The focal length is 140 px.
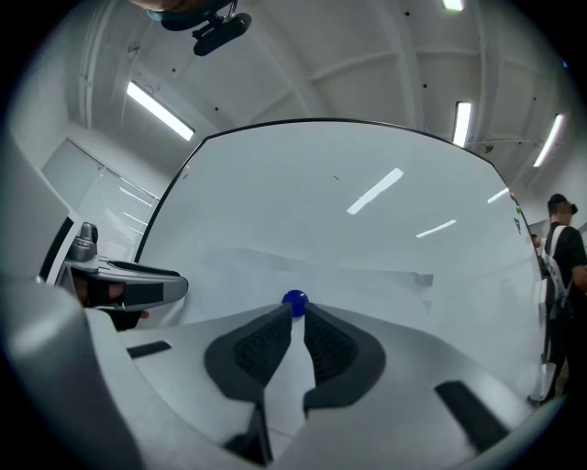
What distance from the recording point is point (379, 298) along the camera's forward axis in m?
0.136

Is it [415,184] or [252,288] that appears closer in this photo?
[252,288]

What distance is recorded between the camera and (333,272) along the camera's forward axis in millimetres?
157

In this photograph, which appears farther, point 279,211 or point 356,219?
point 279,211

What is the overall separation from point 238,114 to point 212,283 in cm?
291.2

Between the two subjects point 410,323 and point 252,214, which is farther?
point 252,214

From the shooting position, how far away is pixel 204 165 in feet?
1.014

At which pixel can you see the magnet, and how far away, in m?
(295, 302), 0.144 m

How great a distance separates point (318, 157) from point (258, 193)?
14.2 centimetres

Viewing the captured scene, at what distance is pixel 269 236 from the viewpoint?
190 millimetres

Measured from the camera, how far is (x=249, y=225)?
20.2cm

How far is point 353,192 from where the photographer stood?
0.677 ft

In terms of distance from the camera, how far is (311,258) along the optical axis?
0.552 ft

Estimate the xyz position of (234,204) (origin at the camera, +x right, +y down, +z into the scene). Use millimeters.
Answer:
(-106, -54, 227)

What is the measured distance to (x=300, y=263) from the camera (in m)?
0.167

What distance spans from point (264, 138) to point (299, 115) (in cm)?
246.4

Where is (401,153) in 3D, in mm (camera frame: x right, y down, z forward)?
(244, -187, 245)

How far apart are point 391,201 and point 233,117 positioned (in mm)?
2954
